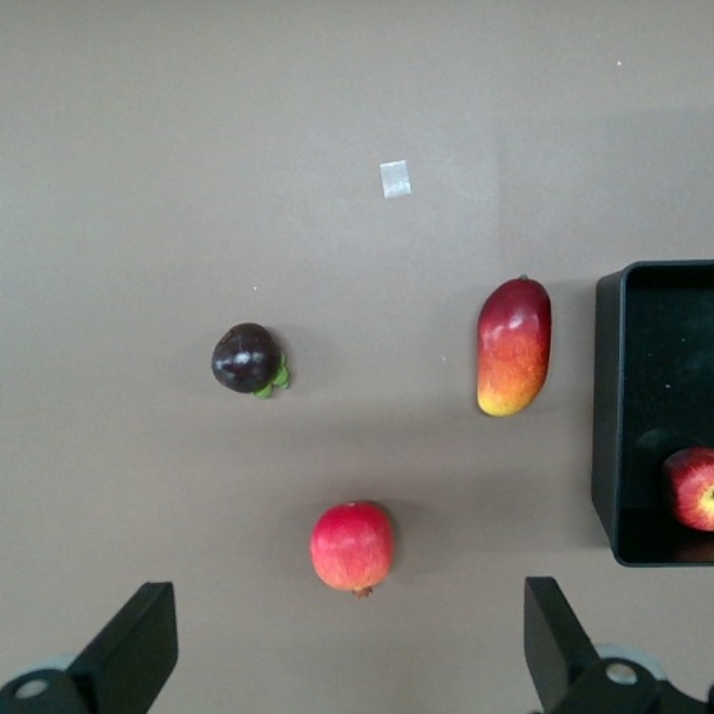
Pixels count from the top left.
Looking through the wrist camera, the vertical separation between the gripper's forward line and the dark eggplant is 4.3 centimeters up.
The left/right displacement of the red apple at <707, 485> relative to the tool tip is 27.6 centimeters to the right.
With respect to the fingers, the dark eggplant is located on the left.
The fingertips would draw level with the dark eggplant after a forward move of 35.0 centimeters.
Only counting the approach direction, the red apple at <707, 485> is forward of the fingertip plane by 32.6 centimeters.
